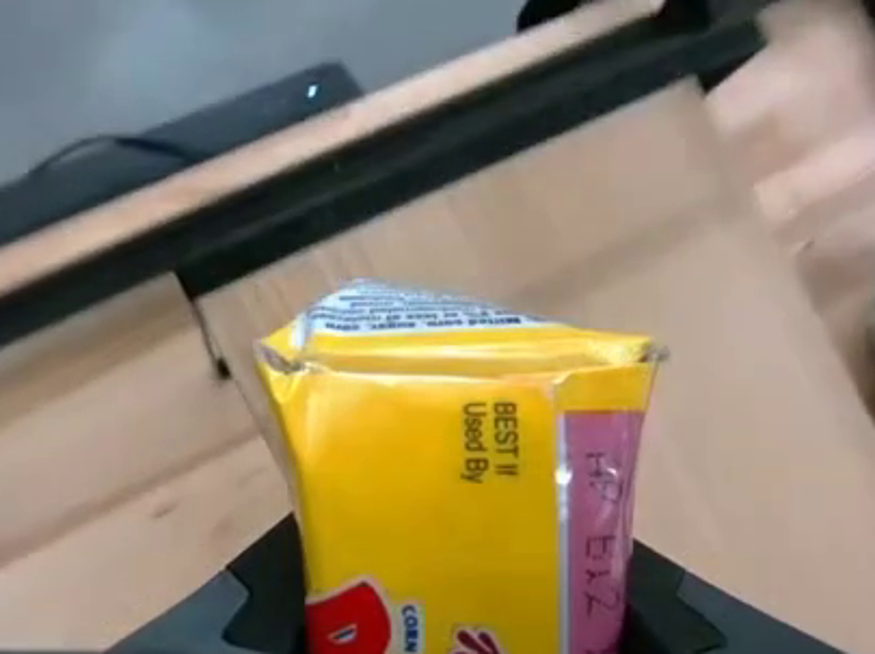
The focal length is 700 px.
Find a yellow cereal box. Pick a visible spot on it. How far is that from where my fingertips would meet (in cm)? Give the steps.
Where the fingertips would meet: at (443, 517), depth ≈ 11.0 cm
Yellow cereal box: at (463, 406), depth ≈ 6.5 cm
Forward = object depth - fingertip depth = 6.5 - 11.0 = -4.5 cm
Right of the fingertips ≈ -0.2 cm
Down from the fingertips ≈ -1.8 cm
Total distance = sqrt(forward^2 + right^2 + down^2) = sqrt((-4.5)^2 + (-0.2)^2 + (-1.8)^2) = 4.9 cm
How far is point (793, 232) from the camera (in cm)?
42.8
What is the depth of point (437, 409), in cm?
6.5
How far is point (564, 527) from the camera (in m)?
0.065
